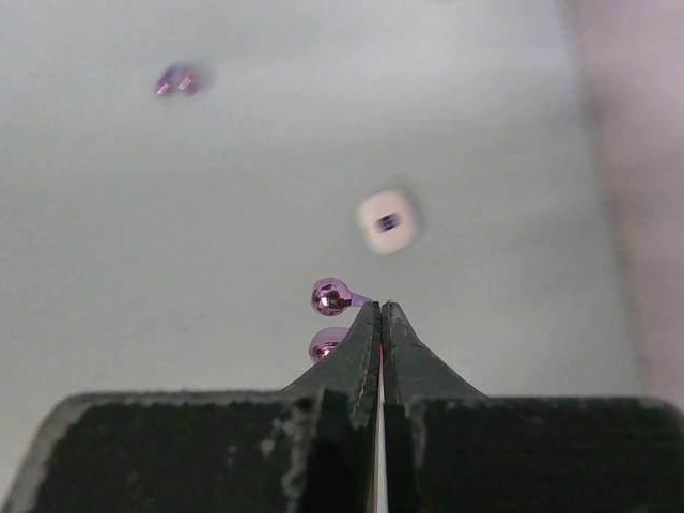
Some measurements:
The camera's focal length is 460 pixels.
### Who's farther from the camera here, the purple earbud at column 330, row 297 or the spot at column 424, row 112?
the spot at column 424, row 112

### Who's farther from the camera here, the spot at column 80, row 258 or the spot at column 405, row 237?
the spot at column 405, row 237

### Who's farther from the camera here, the spot at column 119, row 27 or the spot at column 425, row 156?
the spot at column 425, row 156

### Who's farther from the camera here, the spot at column 414, row 369 or the spot at column 321, row 270?
the spot at column 321, row 270

